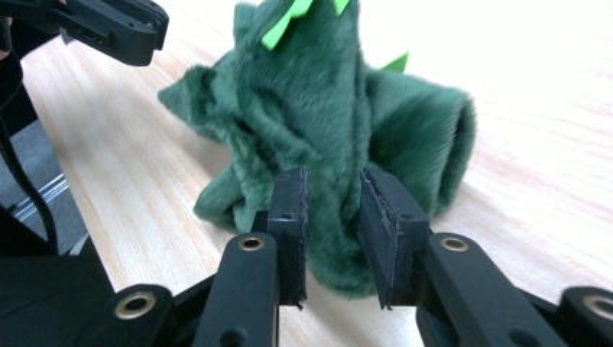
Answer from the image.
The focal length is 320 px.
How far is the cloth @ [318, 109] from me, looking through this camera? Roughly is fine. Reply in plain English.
The depth is 0.14 m.
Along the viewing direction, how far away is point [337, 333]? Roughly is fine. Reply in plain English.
About 0.14 m from the camera.
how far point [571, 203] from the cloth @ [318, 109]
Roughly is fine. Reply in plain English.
About 0.13 m apart.
